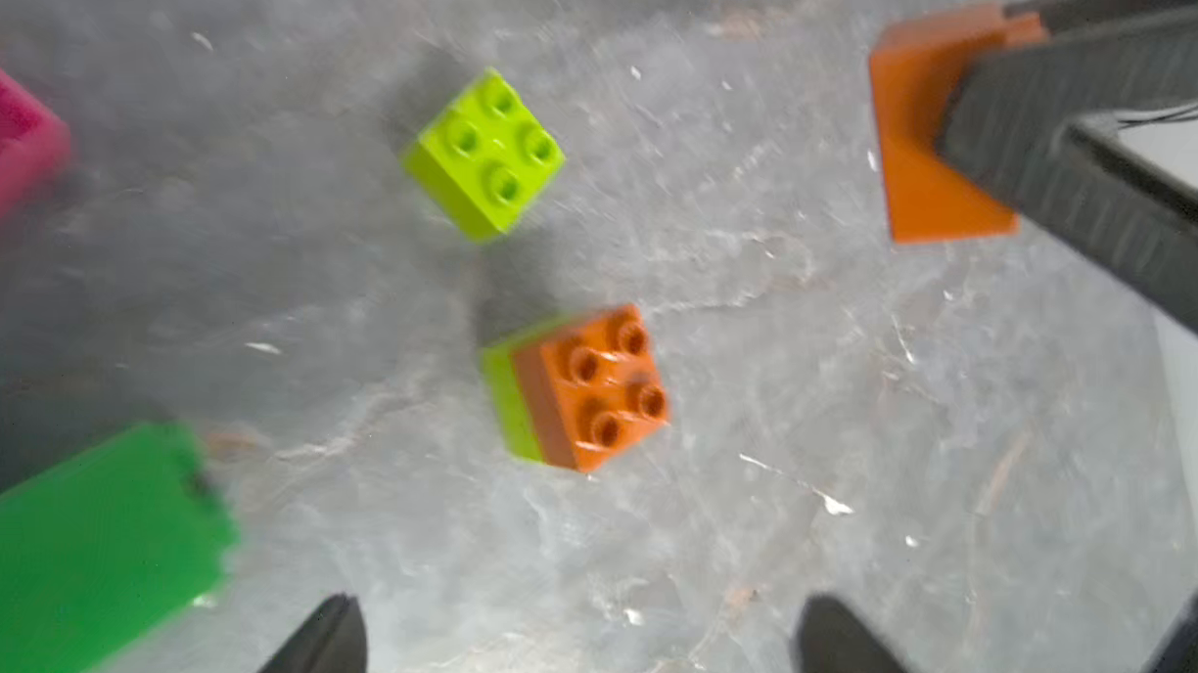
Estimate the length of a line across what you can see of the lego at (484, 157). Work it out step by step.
True size ≈ 3.2 cm
Opposite edges: (443, 112), (528, 206)
Size in the image = sqrt((528 - 443)^2 + (206 - 112)^2) = 127 px
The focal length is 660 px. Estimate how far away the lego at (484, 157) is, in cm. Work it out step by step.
Depth = focal length * true size / size in the image = 660 * 3.2 / 127 = 16.6 cm
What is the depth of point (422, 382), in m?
0.181
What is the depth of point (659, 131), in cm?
24.1
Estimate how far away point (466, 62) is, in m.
0.200
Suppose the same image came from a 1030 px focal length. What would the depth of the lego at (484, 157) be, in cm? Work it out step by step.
Depth = focal length * true size / size in the image = 1030 * 3.2 / 127 = 26.0 cm
